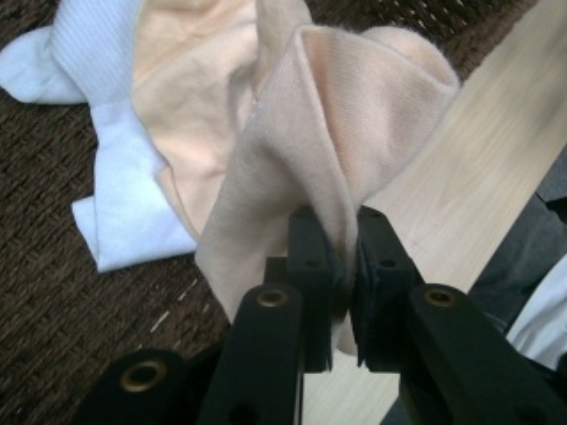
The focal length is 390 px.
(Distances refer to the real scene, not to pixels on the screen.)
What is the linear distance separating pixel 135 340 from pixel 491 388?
238mm

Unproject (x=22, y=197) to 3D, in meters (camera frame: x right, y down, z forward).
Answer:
(-0.154, -0.009, 0.231)

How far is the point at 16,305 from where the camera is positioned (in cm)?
22.9

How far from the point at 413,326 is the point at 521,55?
387 mm

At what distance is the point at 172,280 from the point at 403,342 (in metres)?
0.201

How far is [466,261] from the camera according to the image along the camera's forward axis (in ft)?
1.075

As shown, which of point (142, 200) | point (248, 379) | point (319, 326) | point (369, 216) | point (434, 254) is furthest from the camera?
point (434, 254)

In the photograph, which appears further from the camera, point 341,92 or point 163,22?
point 163,22

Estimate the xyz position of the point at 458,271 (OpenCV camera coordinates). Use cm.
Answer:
(15.0, 5.1, 32.4)

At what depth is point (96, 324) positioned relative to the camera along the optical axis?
24.0cm

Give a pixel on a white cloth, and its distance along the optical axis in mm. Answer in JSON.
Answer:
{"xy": [112, 202], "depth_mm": 229}

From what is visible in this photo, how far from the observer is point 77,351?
237 millimetres

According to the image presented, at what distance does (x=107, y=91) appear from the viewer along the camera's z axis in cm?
23.0

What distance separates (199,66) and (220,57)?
0.013 metres

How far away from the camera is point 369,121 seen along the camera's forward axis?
3.31 inches

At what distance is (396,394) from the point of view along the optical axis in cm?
30.3

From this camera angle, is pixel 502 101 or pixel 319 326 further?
pixel 502 101

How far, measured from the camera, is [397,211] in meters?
0.309
